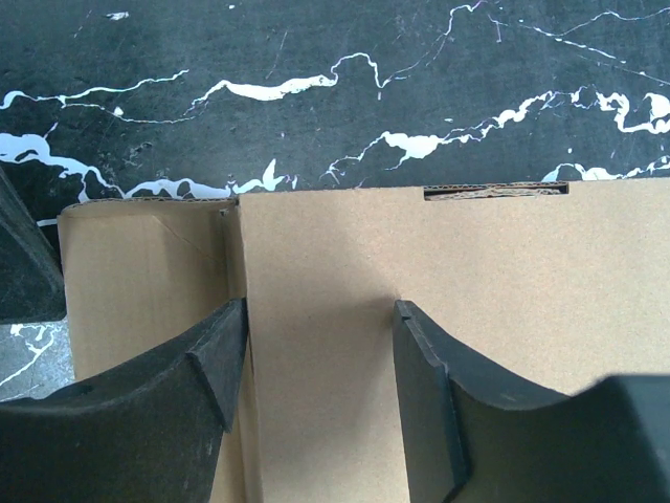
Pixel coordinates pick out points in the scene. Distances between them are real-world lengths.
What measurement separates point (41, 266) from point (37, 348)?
4.9 centimetres

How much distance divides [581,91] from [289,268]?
0.199 metres

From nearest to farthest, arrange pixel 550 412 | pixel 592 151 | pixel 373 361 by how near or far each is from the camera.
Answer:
1. pixel 550 412
2. pixel 373 361
3. pixel 592 151

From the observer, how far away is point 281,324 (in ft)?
0.458

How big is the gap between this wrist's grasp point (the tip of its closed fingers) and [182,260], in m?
0.057

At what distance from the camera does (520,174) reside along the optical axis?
0.761ft

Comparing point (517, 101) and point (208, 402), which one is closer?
point (208, 402)

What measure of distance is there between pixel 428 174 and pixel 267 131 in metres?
0.079

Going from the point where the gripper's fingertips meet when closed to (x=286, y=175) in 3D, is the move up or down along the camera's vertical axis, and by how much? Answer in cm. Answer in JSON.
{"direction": "up", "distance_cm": 5.2}

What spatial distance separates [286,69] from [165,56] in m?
0.049

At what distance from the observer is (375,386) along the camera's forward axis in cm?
14.9

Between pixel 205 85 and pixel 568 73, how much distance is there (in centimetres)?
18.5

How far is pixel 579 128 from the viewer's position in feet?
0.789

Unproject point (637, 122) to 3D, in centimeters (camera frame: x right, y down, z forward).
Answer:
(17.0, -7.3, 25.1)

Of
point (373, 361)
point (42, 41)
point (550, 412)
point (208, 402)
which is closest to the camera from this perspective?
point (550, 412)

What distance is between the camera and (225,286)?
0.178m

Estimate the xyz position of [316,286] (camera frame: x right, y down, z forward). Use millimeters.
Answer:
(-6, 11, 142)

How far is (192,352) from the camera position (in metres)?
0.095

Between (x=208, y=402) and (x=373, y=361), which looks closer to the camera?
(x=208, y=402)

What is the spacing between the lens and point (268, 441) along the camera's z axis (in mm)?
140

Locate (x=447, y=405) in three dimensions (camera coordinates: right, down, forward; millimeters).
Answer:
(18, 25, 73)

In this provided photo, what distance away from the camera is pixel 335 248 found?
5.62 inches

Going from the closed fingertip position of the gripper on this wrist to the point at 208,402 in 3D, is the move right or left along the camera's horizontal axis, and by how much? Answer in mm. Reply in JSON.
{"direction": "left", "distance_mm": 22}

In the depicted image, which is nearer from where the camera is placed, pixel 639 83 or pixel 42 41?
pixel 42 41

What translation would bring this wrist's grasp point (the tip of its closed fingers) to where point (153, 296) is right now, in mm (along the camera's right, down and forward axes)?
(-61, -3, 18)

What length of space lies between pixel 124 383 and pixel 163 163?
0.126 m

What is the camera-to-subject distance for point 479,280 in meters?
0.156
